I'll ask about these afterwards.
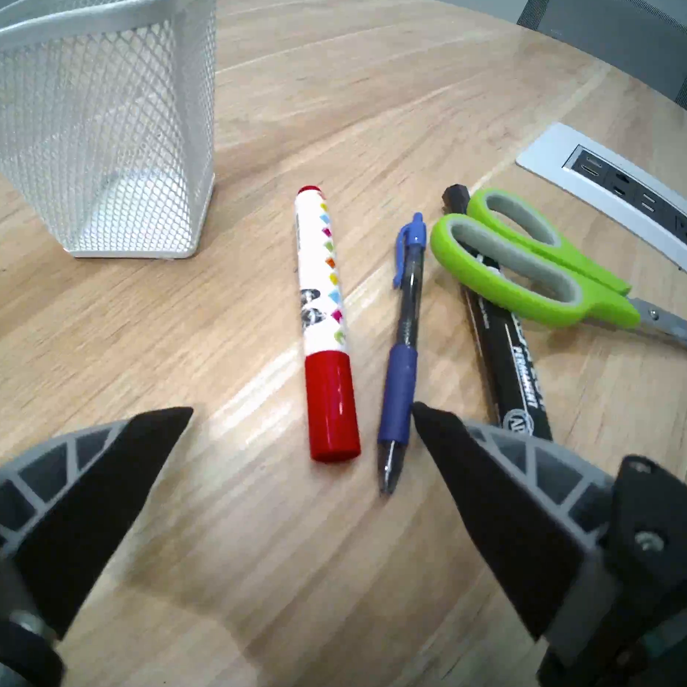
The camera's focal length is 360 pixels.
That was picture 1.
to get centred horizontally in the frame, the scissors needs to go left.
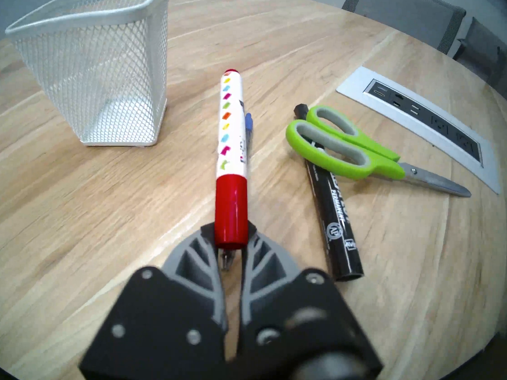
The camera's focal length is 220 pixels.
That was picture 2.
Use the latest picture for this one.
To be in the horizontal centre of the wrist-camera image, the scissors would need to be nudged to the left.
